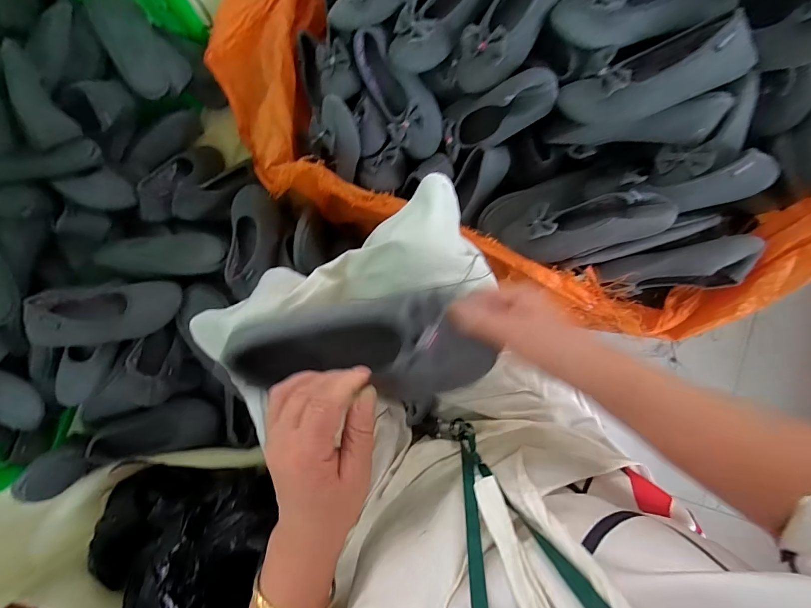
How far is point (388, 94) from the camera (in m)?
0.64
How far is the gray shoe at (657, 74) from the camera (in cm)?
53.5
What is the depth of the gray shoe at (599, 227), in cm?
58.2
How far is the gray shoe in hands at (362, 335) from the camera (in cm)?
32.0
